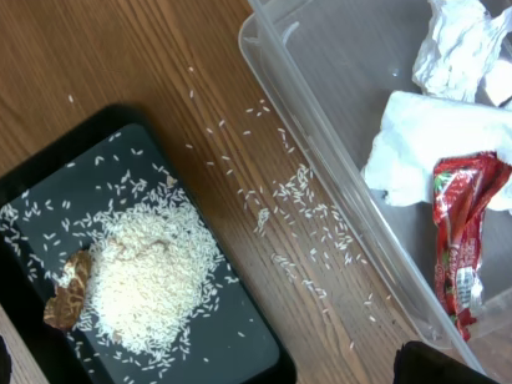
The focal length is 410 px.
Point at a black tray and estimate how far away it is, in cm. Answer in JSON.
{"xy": [246, 369], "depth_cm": 36.0}
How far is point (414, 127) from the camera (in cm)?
29.6
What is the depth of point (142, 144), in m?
0.35
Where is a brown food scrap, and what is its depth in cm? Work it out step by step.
Location: (62, 307)
Edges: (54, 327), (89, 254)
Span in pixels = √((89 - 54)² + (327 - 254)²) = 81 px
Actual span ≈ 6.8 cm
Depth = focal length × actual span / span in pixels = 410 × 6.8 / 81 = 34.4 cm
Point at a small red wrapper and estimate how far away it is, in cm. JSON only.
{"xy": [470, 177], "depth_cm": 29.5}
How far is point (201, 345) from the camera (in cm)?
36.1
